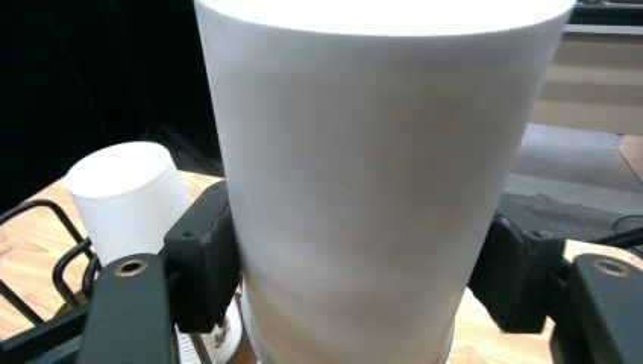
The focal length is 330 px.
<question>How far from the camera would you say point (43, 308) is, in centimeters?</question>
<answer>33.8 cm</answer>
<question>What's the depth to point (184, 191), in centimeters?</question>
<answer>20.2 cm</answer>
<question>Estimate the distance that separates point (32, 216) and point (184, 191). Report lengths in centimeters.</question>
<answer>40.5 cm</answer>
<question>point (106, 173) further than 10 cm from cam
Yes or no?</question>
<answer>yes</answer>
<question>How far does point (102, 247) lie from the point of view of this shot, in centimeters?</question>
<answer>18.7 cm</answer>
